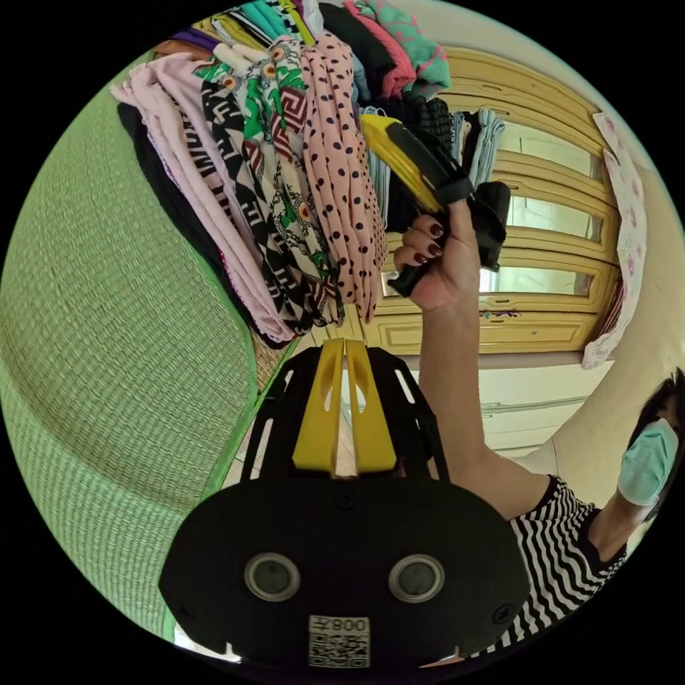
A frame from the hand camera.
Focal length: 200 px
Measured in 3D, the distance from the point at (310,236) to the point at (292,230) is 0.02 m.
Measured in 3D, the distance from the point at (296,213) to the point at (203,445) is 0.24 m.
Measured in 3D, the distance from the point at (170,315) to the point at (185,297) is 0.02 m.
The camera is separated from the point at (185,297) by 0.15 m.
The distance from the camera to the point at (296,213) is 0.14 m.
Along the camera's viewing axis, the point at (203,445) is 0.17 m out.
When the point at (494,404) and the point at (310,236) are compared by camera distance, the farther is the point at (494,404).
